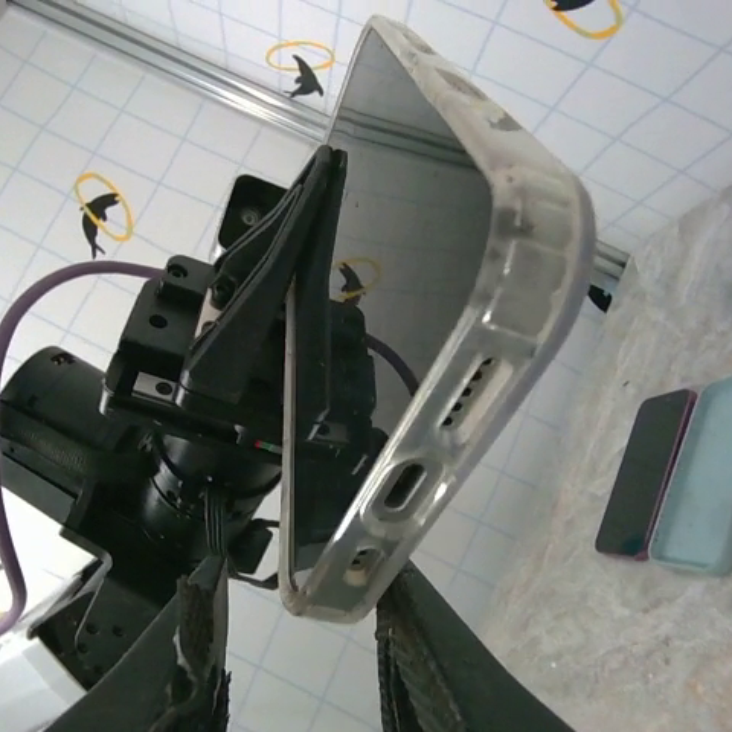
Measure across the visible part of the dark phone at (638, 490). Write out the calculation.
Physical span: about 14.7 cm
Edge pixels: (619, 555), (669, 392)
Apparent span = sqrt((669 - 619)^2 + (555 - 392)^2) = 170 px
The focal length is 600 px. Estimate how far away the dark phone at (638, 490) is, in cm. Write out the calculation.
Distance = focal length * physical span / apparent span = 600 * 14.7 / 170 = 51.9 cm
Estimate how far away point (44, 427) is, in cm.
26.4
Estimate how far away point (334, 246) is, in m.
0.170
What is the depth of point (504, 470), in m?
0.770
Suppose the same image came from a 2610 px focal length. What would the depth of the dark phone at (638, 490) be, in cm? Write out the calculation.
Distance = focal length * physical span / apparent span = 2610 * 14.7 / 170 = 225.7 cm
